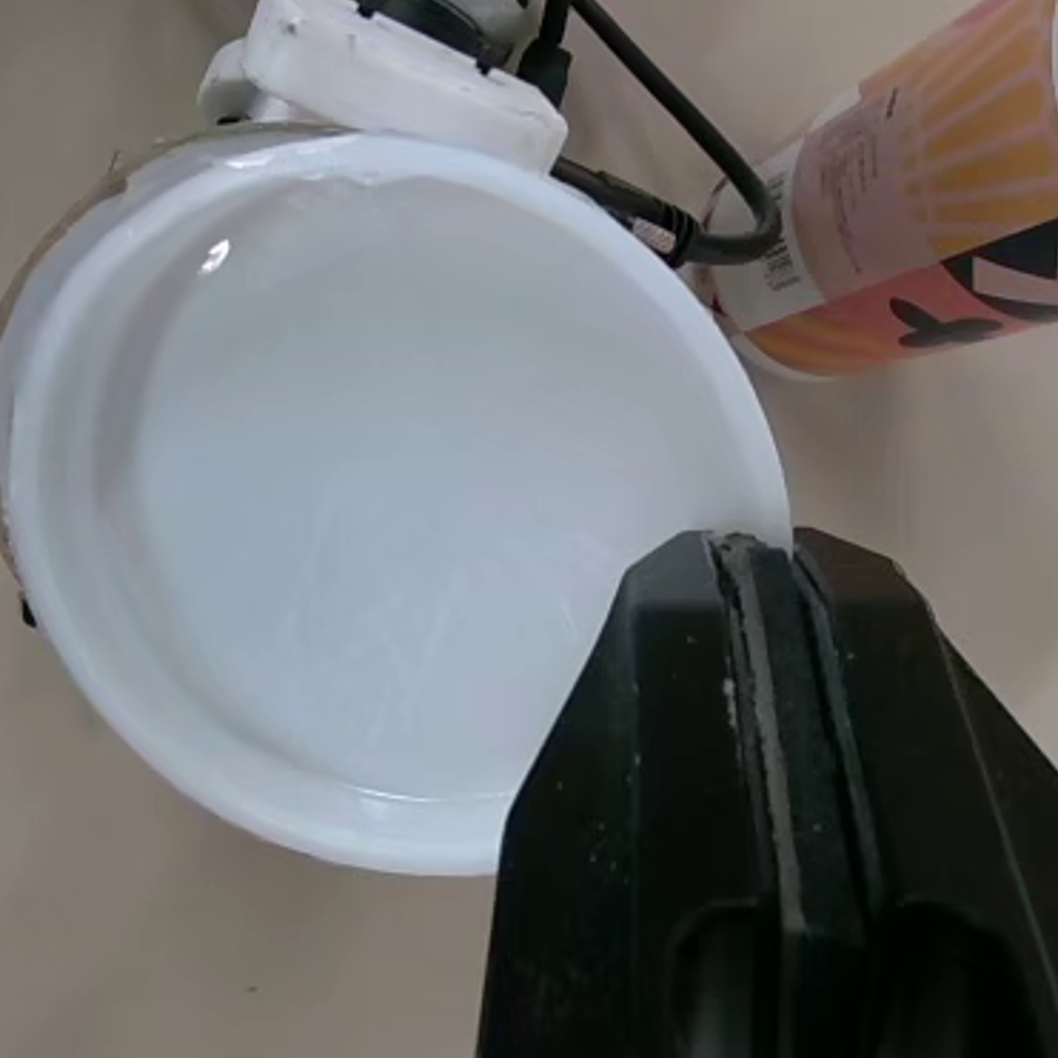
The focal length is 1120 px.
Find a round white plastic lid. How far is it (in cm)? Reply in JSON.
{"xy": [363, 409], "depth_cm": 10.6}
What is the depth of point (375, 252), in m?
0.100
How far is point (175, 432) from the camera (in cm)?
10.2
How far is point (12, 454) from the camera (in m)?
0.092
